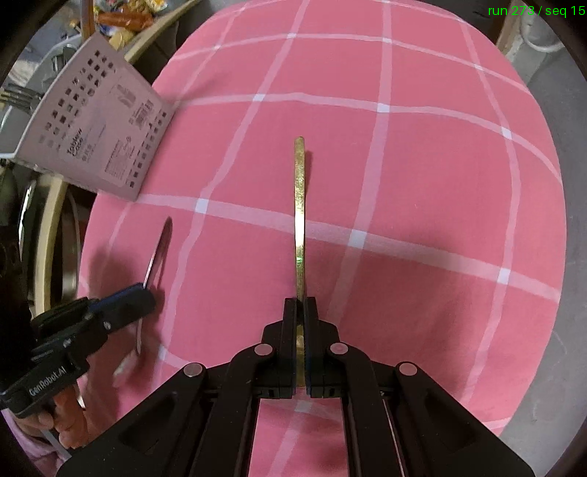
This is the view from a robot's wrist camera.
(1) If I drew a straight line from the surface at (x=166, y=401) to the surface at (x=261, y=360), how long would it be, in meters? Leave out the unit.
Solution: 0.035
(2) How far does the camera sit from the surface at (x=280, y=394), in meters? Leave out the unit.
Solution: 0.064
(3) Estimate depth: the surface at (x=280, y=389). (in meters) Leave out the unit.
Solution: 0.064
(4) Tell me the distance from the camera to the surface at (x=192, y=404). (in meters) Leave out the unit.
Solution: 0.046
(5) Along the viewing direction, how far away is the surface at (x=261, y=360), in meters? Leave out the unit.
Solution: 0.070
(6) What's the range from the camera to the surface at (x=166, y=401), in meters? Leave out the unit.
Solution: 0.047
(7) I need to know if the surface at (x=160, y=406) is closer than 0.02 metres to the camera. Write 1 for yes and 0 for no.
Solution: 0
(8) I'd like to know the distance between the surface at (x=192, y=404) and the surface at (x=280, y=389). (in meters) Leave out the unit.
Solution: 0.029
